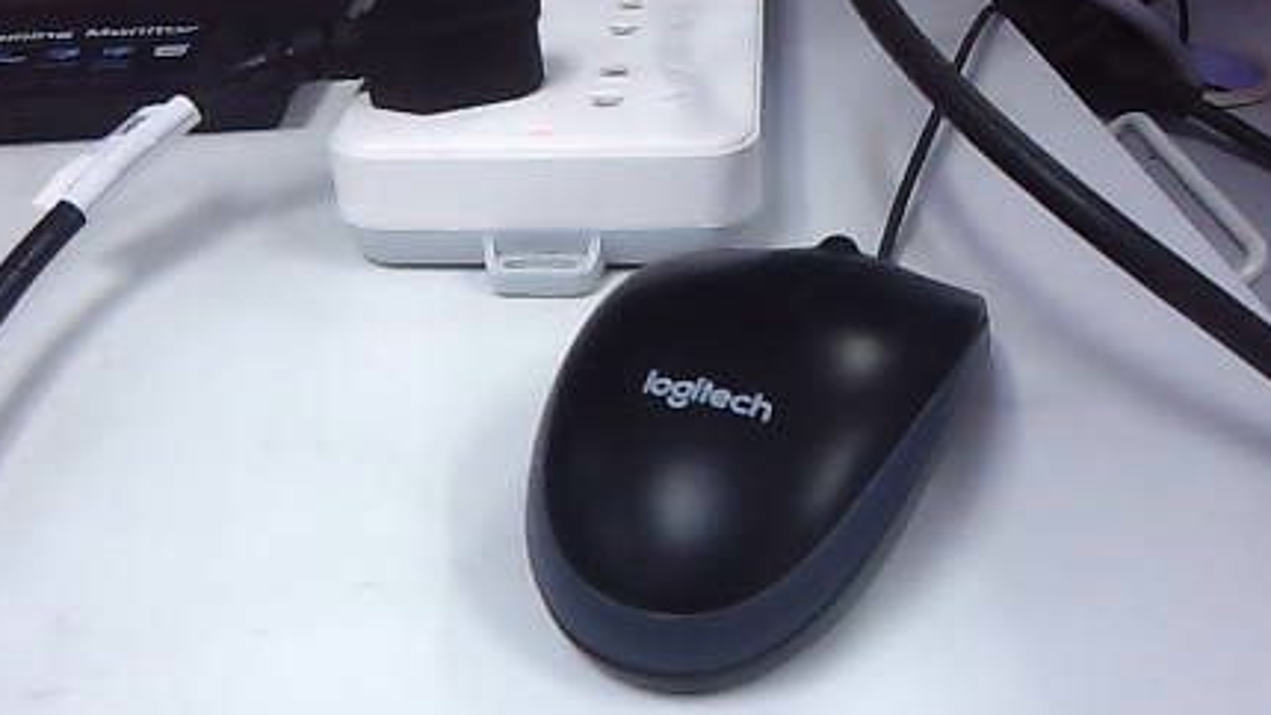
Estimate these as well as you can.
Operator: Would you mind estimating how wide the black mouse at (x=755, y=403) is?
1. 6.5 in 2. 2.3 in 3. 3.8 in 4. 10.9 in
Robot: 2. 2.3 in
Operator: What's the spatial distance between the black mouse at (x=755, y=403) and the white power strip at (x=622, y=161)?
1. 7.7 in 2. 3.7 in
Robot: 2. 3.7 in
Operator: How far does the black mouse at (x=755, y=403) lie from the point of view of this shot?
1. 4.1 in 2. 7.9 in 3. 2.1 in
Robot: 2. 7.9 in
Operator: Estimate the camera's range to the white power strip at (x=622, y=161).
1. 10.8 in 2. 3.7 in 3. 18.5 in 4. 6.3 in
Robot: 1. 10.8 in
